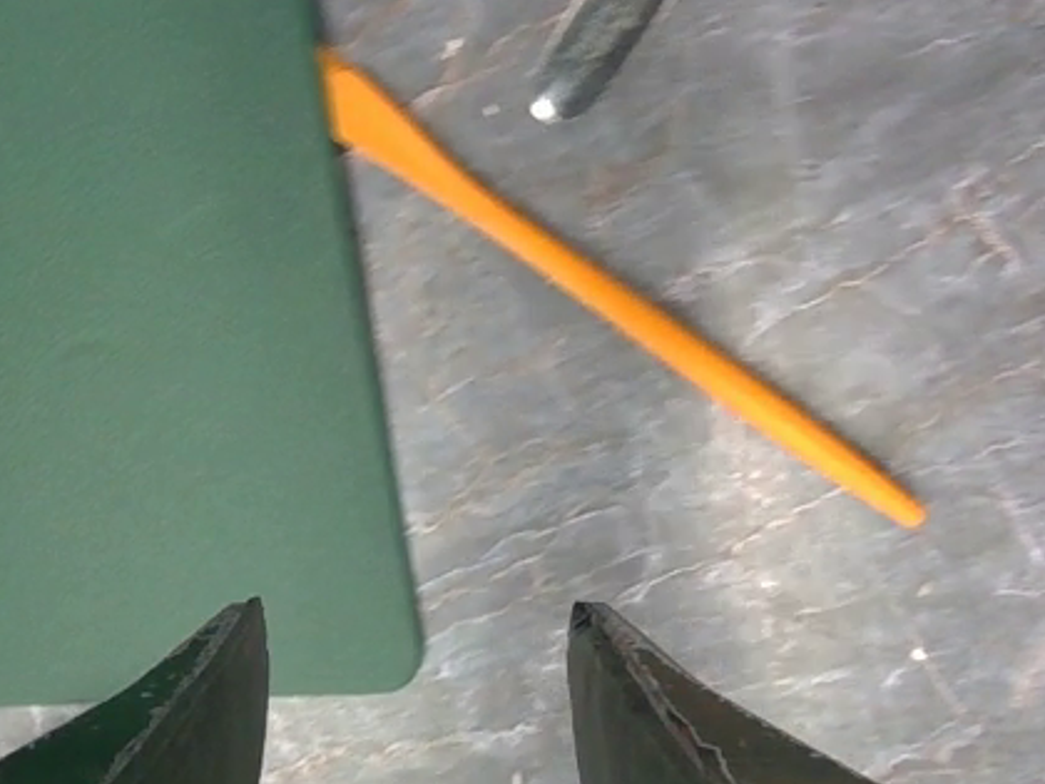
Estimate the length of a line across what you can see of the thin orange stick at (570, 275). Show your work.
Physical size ≈ 15.0 cm
Opposite edges: (323, 86), (878, 511)
Size in the image = √((878 − 323)² + (511 − 86)²) = 699 px
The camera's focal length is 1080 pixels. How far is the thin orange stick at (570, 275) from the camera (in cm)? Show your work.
Depth = focal length × physical size ÷ size in the image = 1080 × 15.0 ÷ 699 = 23.2 cm
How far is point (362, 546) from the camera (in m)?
0.265
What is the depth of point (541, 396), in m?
0.244
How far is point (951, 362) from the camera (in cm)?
22.5
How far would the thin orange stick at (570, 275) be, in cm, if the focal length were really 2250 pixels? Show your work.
Depth = focal length × physical size ÷ size in the image = 2250 × 15.0 ÷ 699 = 48.3 cm
